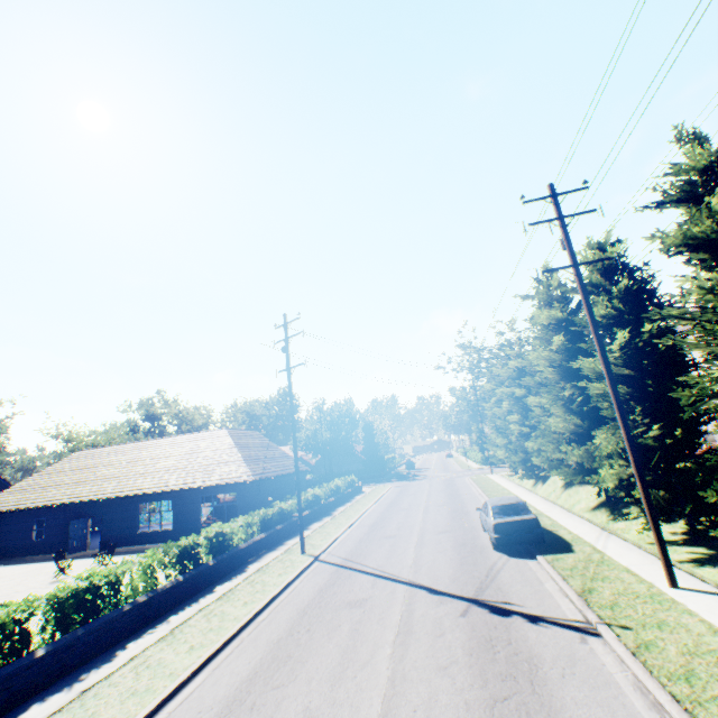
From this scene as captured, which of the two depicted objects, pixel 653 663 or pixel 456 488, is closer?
pixel 653 663

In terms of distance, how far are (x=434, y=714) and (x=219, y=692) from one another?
14.3 feet

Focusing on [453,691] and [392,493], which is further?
[392,493]

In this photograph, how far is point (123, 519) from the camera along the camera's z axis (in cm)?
2581

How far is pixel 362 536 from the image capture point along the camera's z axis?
19062 mm

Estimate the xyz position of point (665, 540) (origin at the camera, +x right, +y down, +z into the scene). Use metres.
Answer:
(10.56, 6.24, 12.36)

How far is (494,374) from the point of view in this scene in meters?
40.8

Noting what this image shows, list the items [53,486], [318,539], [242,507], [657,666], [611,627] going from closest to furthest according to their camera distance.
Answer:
[657,666] → [611,627] → [318,539] → [242,507] → [53,486]

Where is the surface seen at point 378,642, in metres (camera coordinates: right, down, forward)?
(0.46, 6.58, 8.34)

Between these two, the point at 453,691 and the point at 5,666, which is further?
the point at 5,666

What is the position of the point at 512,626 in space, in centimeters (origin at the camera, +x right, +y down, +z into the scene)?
(353, 617, 828)

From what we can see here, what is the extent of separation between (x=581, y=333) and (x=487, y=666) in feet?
51.6

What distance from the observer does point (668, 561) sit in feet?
29.6

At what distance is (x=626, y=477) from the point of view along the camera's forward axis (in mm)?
12430

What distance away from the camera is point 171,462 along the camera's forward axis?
28359 mm

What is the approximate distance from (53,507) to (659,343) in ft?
126

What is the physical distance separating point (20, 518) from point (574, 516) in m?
38.1

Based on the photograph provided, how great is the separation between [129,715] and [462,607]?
758cm

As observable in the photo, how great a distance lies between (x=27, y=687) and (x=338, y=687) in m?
6.96

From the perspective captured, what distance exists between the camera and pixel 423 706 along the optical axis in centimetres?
611

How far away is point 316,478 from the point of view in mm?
60531

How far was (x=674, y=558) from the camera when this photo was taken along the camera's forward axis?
10930 millimetres

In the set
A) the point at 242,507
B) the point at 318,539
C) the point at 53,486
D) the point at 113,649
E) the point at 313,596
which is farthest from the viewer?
the point at 53,486
